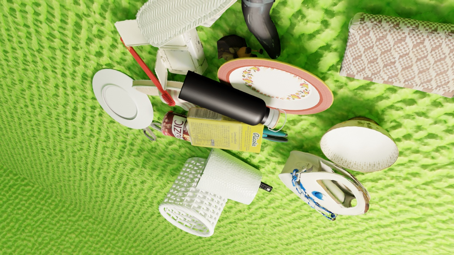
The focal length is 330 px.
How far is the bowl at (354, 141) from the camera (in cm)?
66.6
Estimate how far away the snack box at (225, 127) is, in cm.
78.0
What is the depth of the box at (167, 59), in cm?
69.0
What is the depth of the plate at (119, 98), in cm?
94.4
